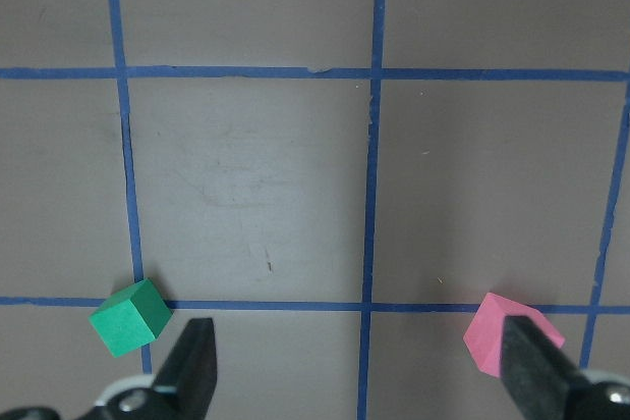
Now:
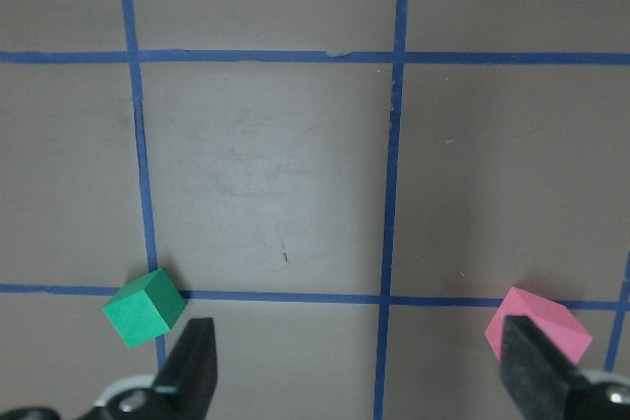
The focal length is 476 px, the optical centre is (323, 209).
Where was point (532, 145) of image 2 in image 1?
[504, 156]
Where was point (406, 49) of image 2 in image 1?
[383, 65]
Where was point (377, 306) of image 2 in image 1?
[359, 313]
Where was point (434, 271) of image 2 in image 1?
[413, 278]
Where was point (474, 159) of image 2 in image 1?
[450, 170]
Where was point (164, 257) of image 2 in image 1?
[150, 267]
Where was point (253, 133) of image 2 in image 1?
[238, 145]
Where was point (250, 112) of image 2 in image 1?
[235, 126]
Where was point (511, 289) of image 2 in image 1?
[487, 294]
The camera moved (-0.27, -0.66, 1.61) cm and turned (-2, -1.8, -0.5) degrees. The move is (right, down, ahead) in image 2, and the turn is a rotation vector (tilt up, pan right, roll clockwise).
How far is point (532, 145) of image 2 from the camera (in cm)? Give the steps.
Same point in image 1: (504, 156)
Lens distortion: small
Corrected for the turn = (504, 156) rotated by (2, 1.8, 0.5) degrees = (523, 140)
Parallax in x = 523 - 532 = -9 px, too small to triangulate
Depth by eye ≈ 43.8 cm
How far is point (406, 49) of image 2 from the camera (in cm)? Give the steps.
Same point in image 1: (383, 65)
Lens distortion: small
Corrected for the turn = (383, 65) rotated by (2, 1.8, 0.5) degrees = (400, 47)
Parallax in x = 400 - 406 = -6 px, too small to triangulate
Depth by eye ≈ 41.9 cm
